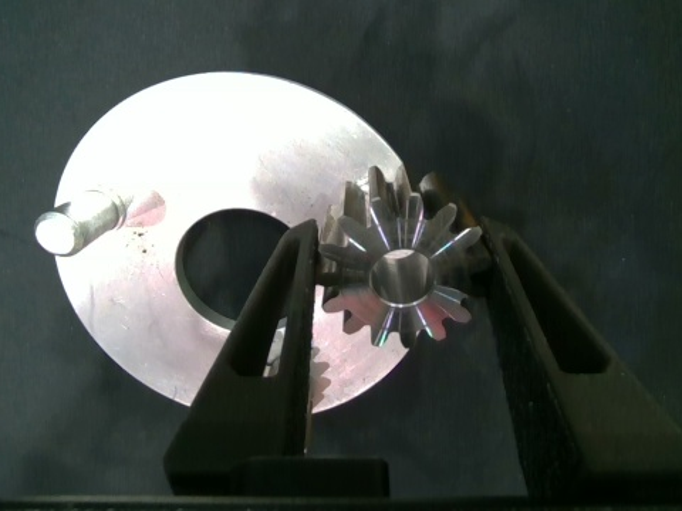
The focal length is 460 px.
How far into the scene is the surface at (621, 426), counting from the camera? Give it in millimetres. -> Its depth is about 65 millimetres.
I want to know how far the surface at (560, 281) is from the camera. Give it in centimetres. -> Around 17.0 centimetres.
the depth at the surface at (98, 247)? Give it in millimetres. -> 161 millimetres.
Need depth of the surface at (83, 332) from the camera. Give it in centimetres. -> Around 18.9 centimetres.
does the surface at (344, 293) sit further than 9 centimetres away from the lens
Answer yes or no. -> yes
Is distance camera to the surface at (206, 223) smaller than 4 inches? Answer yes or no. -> no
